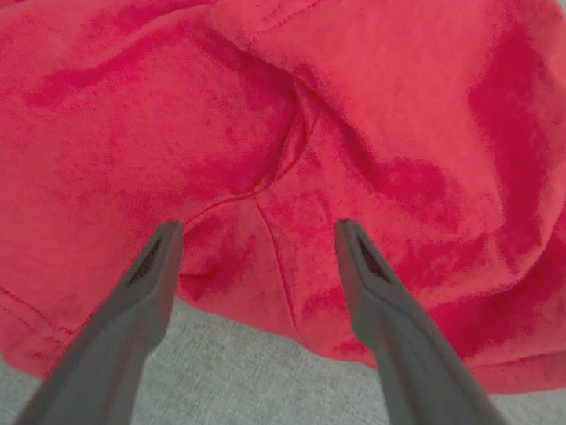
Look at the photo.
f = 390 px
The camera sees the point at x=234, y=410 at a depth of 13.8 centimetres.
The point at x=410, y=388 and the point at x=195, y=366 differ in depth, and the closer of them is the point at x=410, y=388.
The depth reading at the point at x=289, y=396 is 14.3 centimetres.
